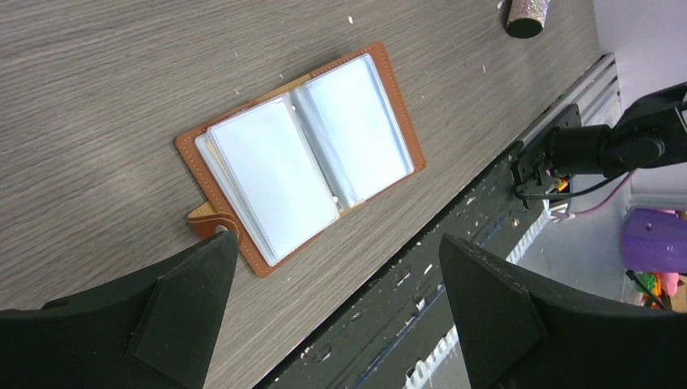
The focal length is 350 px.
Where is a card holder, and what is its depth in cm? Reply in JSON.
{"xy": [332, 123], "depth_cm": 24.4}
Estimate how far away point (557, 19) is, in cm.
49.0
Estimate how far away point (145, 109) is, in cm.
19.1
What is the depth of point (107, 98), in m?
0.180
